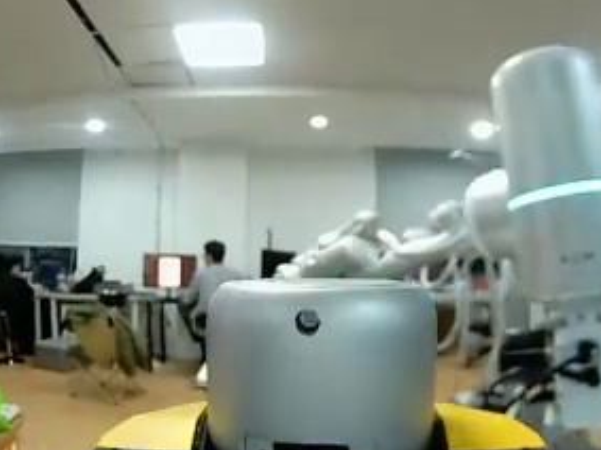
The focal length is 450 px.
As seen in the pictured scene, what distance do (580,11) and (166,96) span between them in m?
3.322

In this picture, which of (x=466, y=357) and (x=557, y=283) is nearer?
(x=557, y=283)

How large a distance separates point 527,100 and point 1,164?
592.9 cm

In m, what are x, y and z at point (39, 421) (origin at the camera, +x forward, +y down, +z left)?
(2.464, 1.325, 1.782)

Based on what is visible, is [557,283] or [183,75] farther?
[183,75]

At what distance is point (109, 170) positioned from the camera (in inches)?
188.73

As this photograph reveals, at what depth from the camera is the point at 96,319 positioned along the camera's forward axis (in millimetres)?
3149

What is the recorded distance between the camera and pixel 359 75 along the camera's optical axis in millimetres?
3571

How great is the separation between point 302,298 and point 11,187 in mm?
5813

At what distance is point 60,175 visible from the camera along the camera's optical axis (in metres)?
4.758

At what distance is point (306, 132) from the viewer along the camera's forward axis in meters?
4.768

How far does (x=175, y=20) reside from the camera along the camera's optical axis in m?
2.650

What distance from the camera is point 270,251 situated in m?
4.416

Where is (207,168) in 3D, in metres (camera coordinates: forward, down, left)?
(4.791, -0.605, 1.017)

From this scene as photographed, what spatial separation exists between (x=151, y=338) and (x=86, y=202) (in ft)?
5.605

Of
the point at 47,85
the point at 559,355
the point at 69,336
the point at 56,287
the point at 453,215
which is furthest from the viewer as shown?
the point at 56,287

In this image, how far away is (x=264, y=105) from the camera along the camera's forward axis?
398.8cm

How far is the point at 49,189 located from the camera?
4726mm

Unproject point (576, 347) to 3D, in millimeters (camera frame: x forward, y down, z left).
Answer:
(253, 84, -183)

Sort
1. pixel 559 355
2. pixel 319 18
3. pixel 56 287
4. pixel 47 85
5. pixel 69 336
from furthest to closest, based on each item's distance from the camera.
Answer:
pixel 56 287 > pixel 69 336 > pixel 47 85 > pixel 319 18 > pixel 559 355

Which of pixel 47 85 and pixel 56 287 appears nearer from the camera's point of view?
pixel 47 85

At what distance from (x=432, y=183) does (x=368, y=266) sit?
368.2 centimetres

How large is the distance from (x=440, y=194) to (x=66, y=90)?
4042 mm
